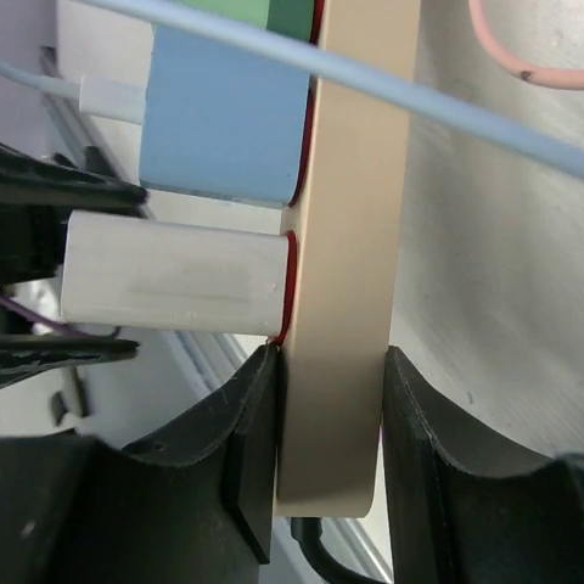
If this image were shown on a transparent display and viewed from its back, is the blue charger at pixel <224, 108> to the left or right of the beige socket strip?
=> right
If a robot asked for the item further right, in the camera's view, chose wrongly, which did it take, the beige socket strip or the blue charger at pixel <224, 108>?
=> the blue charger
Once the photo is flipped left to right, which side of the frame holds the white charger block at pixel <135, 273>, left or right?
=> right
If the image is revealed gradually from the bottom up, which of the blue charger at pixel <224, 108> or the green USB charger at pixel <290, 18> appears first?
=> the blue charger
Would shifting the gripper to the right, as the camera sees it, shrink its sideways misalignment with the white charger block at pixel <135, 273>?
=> no
